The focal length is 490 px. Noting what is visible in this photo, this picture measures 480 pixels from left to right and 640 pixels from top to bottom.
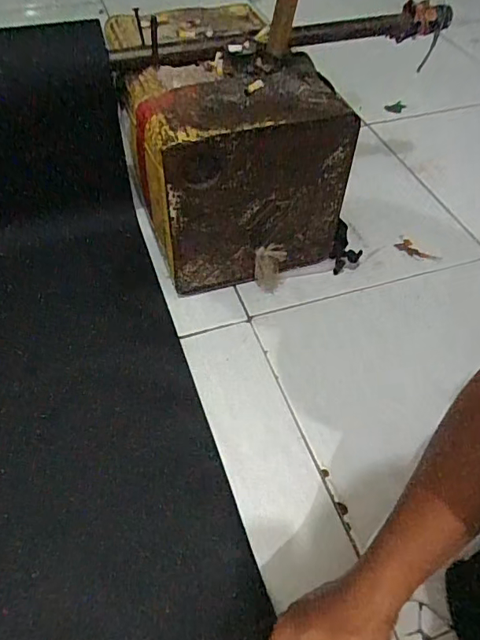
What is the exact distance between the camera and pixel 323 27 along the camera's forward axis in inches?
26.46

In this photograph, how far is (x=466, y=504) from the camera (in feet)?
1.245

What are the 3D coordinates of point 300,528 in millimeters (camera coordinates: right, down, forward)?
(61, 211, 495)

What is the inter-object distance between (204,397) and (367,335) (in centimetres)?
24.0

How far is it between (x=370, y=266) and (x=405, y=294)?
66 mm

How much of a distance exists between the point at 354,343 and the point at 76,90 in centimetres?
48.0

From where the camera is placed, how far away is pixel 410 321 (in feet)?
2.234

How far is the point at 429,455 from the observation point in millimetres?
401

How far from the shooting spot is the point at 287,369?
0.619 meters

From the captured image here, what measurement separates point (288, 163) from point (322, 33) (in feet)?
0.804

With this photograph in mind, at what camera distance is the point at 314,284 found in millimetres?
714

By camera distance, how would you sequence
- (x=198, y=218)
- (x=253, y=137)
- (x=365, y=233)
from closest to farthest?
(x=253, y=137) → (x=198, y=218) → (x=365, y=233)

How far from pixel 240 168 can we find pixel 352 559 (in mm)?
430

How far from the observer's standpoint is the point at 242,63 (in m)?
0.580

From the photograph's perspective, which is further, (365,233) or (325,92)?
(365,233)

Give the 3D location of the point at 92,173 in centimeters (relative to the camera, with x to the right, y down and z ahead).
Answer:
(-21.5, -21.4, 71.6)

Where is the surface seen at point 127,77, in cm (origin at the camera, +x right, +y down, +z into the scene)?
(-13.6, -29.4, 59.6)

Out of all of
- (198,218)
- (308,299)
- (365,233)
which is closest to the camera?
(198,218)

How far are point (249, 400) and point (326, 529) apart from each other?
168 mm

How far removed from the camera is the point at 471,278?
0.729 m

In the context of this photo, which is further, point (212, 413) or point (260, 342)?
point (260, 342)

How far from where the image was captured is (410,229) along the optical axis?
2.622 feet

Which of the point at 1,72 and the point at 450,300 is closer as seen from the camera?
the point at 1,72
